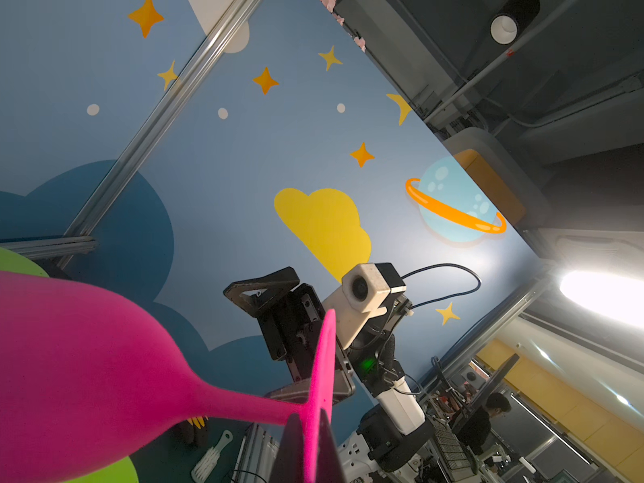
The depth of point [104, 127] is 57.3 cm.
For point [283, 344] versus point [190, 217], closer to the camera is point [283, 344].
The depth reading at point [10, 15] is 34.2 cm.
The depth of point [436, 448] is 72.2 cm.
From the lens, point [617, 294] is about 56.6 cm away.
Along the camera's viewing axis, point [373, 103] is 73.9 cm out.
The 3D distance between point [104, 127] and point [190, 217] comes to 25.6 cm.
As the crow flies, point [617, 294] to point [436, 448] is 53.0 cm.
